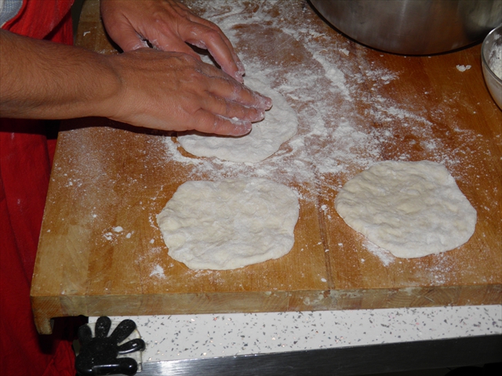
What is the longest measurement of the flattened dough round at pixel [407, 207], in m? Answer in JSON. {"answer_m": 0.165}
